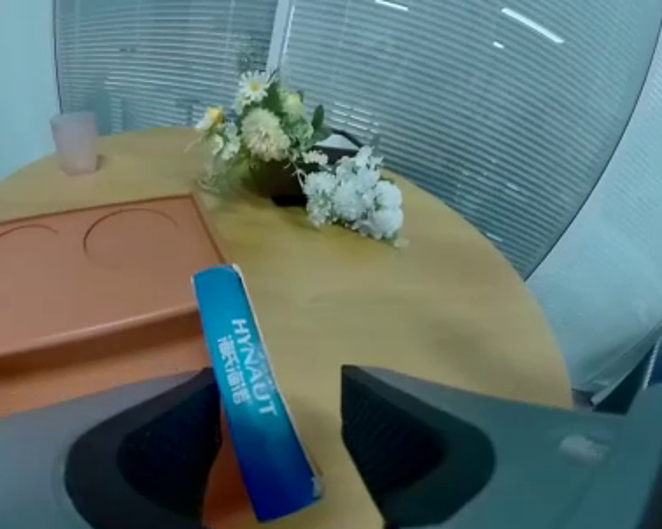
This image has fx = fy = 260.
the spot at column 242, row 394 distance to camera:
87 mm
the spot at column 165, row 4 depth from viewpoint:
517 mm
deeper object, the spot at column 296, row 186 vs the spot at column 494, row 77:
The spot at column 494, row 77
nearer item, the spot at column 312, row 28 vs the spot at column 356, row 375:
The spot at column 356, row 375
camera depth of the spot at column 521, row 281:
505 mm
